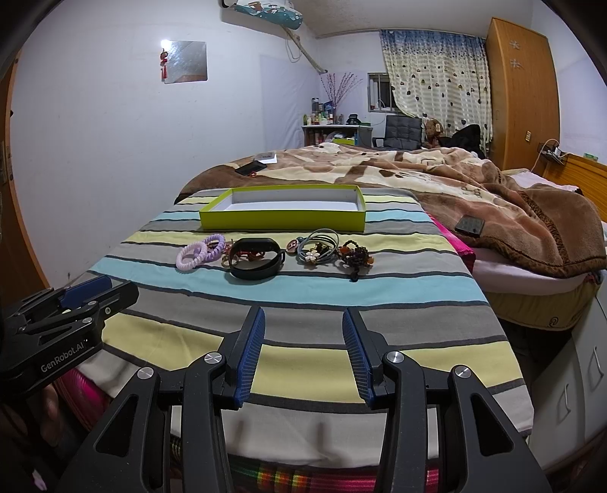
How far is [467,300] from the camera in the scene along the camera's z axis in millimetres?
199

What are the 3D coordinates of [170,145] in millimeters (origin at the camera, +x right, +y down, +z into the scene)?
(-955, -793, 1361)

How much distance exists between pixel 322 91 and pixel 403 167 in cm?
222.6

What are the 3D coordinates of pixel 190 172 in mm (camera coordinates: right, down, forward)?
(-864, -635, 1589)

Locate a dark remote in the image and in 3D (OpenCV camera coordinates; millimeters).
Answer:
(470, 226), at (474, -80, 528)

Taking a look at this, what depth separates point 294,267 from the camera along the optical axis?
0.276 metres

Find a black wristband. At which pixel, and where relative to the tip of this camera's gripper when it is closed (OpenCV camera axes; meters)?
(258, 258), offset (-0.057, -0.032, 0.166)

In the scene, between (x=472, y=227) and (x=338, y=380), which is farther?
(x=472, y=227)

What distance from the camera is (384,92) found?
2190 mm

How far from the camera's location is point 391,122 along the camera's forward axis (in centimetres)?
223.1

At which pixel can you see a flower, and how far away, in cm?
[310,256], 27.1 cm

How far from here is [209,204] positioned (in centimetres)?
40.7

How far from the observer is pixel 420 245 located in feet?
0.983

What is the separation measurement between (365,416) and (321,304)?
0.115 metres

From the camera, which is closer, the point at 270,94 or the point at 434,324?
the point at 434,324

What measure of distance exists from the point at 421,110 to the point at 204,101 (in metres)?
2.211

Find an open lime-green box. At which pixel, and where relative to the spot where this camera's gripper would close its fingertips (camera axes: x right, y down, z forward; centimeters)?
(283,220), offset (-3.0, -8.9, 23.0)

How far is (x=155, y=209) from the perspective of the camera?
1435mm

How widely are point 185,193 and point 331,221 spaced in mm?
860

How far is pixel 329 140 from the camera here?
2483mm

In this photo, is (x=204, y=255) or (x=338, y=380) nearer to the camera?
(x=338, y=380)
